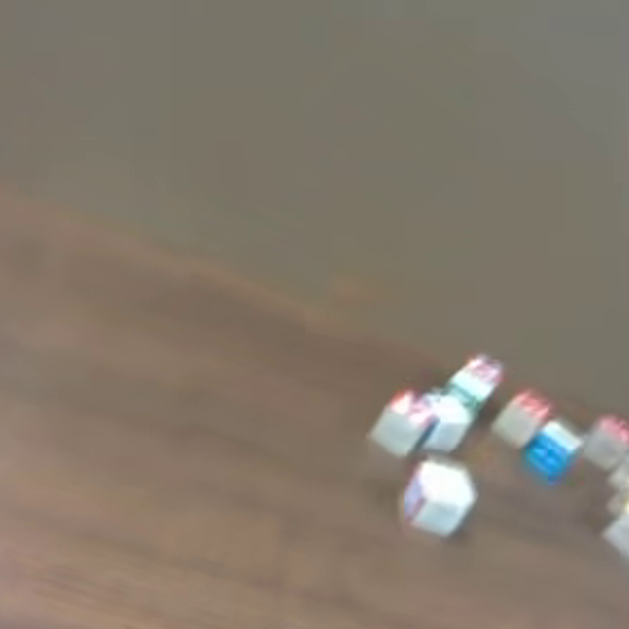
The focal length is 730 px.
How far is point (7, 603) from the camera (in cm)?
30.4
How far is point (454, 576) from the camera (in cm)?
43.0
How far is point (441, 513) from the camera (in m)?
0.44
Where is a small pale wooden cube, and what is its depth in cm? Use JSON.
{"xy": [439, 495], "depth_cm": 44.1}
